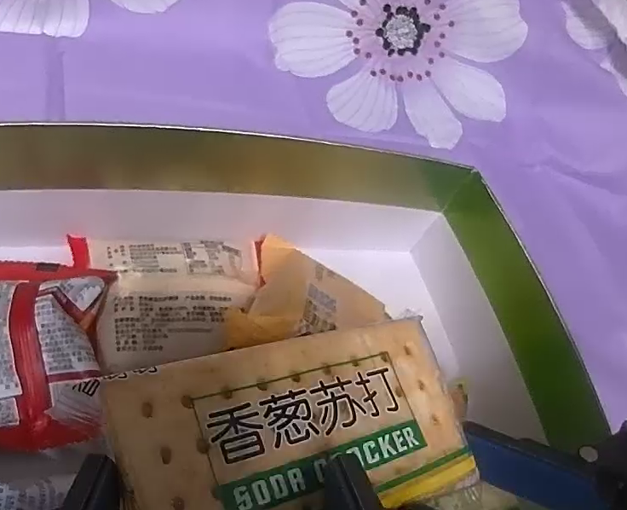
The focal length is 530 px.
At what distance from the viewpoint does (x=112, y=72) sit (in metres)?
0.322

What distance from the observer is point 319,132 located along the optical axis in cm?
35.7

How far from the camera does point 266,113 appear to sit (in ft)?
1.145

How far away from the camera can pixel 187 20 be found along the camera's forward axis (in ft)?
1.263

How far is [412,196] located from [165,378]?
0.598 feet

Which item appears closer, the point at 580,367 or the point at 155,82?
the point at 580,367

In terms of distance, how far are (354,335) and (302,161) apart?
9.9 cm

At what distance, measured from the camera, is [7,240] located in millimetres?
199

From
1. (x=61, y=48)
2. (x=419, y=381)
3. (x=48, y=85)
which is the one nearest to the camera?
(x=419, y=381)

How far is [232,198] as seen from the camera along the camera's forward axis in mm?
227

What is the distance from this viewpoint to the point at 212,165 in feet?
0.685

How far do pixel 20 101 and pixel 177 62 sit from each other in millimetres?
131

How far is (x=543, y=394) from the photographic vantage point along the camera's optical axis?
0.715 feet

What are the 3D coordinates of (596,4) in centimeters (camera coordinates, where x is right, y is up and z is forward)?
(30.0, 26.4, 44.3)

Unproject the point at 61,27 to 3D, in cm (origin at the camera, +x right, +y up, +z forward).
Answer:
(-18.8, 18.8, 35.5)

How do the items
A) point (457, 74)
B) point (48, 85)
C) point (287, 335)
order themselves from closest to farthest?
point (287, 335), point (48, 85), point (457, 74)

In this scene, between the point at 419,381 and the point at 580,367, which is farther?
the point at 580,367

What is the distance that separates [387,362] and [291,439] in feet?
0.135

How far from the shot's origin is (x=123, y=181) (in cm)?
19.9

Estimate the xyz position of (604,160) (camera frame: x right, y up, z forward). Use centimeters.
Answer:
(30.8, 10.7, 48.7)

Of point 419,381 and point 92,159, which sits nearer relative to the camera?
point 419,381

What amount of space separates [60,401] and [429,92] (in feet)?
1.308

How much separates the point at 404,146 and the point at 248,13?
0.536 feet
